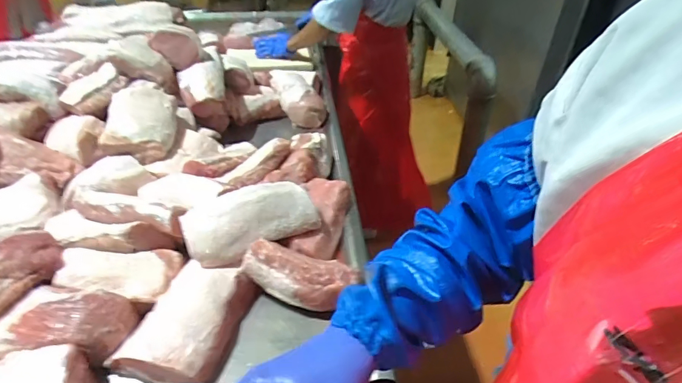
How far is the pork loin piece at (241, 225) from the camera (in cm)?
69.7
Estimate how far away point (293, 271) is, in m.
0.611
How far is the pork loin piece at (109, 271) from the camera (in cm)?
64.6
